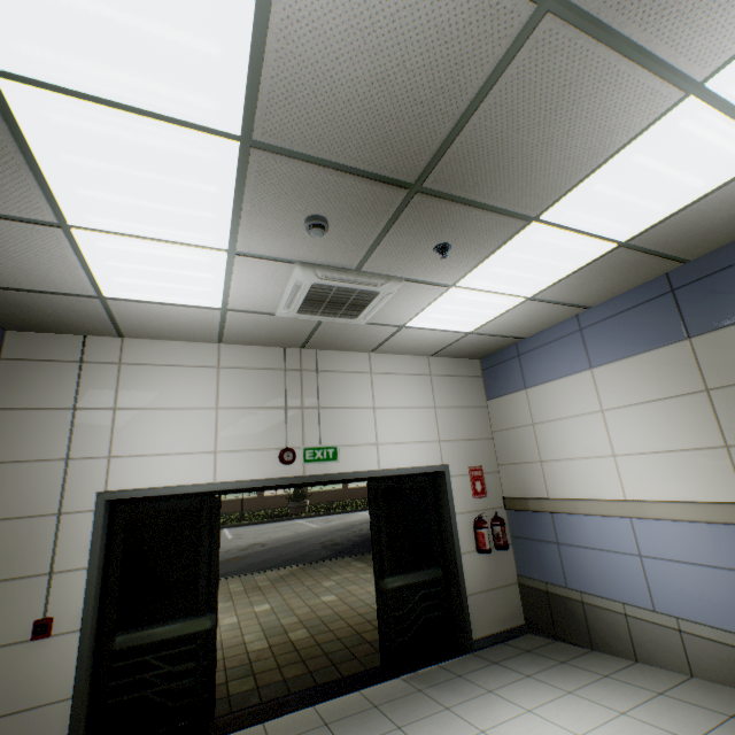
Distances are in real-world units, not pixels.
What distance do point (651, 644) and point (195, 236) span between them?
551 cm

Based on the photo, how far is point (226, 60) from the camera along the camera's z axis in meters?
1.51

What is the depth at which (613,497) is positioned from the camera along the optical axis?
159 inches

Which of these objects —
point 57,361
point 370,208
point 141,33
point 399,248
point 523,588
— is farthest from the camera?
point 523,588

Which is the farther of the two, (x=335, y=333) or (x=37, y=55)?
(x=335, y=333)

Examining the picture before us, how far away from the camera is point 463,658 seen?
4418mm

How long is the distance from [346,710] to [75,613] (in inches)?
106

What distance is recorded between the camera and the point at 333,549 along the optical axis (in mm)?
11945

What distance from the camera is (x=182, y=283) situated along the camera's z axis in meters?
3.10

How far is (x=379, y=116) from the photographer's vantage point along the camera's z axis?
70.9 inches

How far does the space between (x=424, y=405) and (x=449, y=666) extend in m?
3.11

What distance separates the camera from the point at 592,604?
418cm

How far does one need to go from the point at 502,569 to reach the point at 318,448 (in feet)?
10.2

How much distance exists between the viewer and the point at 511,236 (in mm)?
2859

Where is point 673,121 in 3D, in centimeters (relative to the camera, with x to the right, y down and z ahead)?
(164, -132, 196)

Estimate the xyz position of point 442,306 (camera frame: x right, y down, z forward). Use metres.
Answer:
(0.81, -0.66, 3.95)

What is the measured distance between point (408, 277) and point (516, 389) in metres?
2.95

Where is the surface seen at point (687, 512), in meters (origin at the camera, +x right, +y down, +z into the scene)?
(2.93, 1.33, 3.37)

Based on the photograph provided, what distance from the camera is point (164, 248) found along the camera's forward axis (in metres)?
2.64

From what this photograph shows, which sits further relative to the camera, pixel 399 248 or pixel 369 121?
pixel 399 248

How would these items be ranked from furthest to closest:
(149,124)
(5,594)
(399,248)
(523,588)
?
(523,588) → (5,594) → (399,248) → (149,124)

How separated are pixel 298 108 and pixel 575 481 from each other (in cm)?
471

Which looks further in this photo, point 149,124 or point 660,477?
point 660,477
